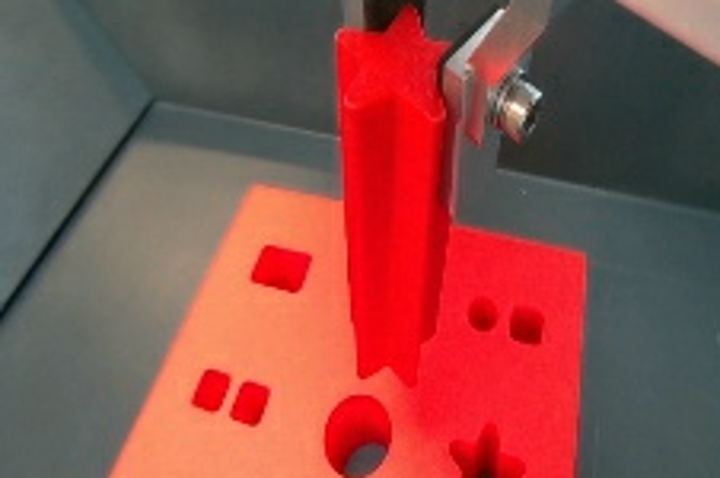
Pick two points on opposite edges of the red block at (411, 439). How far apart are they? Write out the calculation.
True span ≈ 23.1 cm
Opposite edges: (139, 423), (575, 449)
Span in pixels = √((575 − 139)² + (449 − 423)²) = 437 px
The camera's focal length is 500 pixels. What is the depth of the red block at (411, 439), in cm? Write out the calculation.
Depth = focal length × true span ÷ span in pixels = 500 × 23.1 ÷ 437 = 26.4 cm
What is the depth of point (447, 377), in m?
0.27
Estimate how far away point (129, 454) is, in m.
0.26
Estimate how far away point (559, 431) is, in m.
0.25
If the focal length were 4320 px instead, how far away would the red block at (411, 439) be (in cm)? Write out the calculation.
Depth = focal length × true span ÷ span in pixels = 4320 × 23.1 ÷ 437 = 228.4 cm
